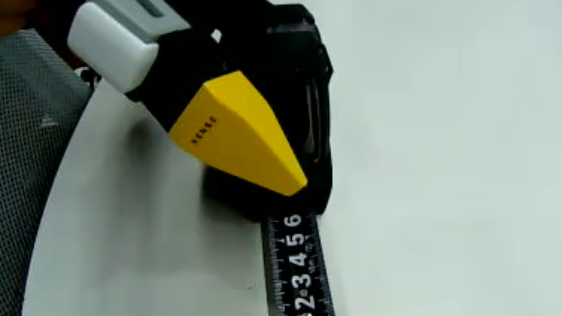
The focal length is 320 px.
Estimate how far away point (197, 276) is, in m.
0.143
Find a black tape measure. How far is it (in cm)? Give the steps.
Position in the image: (298, 289)
Opposite edges: (269, 292), (327, 280)
Apparent span = √((327 - 269)² + (292 - 280)²) = 59 px
Actual span ≈ 2.4 cm
Depth = focal length · actual span / apparent span = 320 · 2.4 / 59 = 13.0 cm
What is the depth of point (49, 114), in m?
0.211
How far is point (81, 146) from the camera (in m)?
0.201
